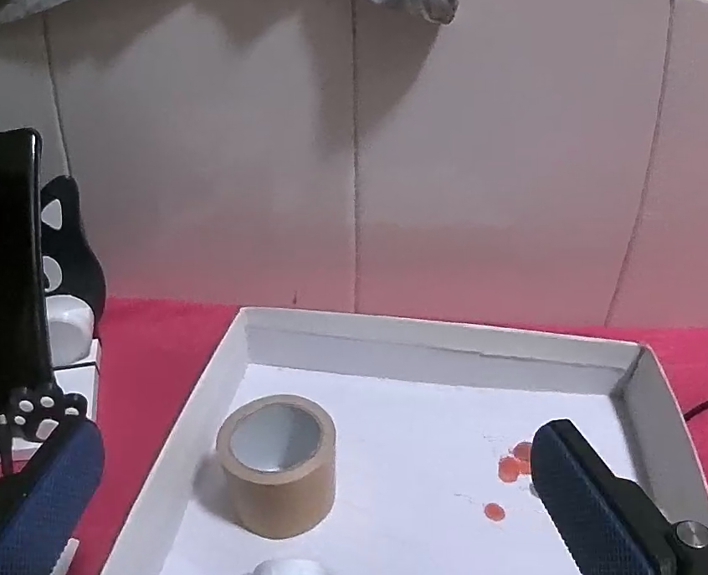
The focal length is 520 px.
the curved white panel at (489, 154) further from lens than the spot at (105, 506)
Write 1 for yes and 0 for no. 1
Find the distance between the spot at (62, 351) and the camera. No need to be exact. The camera sees the spot at (62, 351) at a depth of 28 centimetres.
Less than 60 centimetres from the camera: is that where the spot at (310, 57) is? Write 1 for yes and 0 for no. 1
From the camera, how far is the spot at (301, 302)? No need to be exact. Along the camera's viewing axis, the spot at (301, 302) is 37 centimetres out.
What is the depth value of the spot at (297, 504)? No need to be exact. Seen from the camera, the spot at (297, 504) lies at a depth of 21 centimetres.
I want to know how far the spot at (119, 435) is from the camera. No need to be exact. The camera sees the spot at (119, 435) at a depth of 26 centimetres.
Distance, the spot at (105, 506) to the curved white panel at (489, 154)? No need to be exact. As the crow flies, the spot at (105, 506) to the curved white panel at (489, 154) is 30 centimetres.
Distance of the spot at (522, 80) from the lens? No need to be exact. The estimated depth of the spot at (522, 80) from the camera is 28 centimetres.
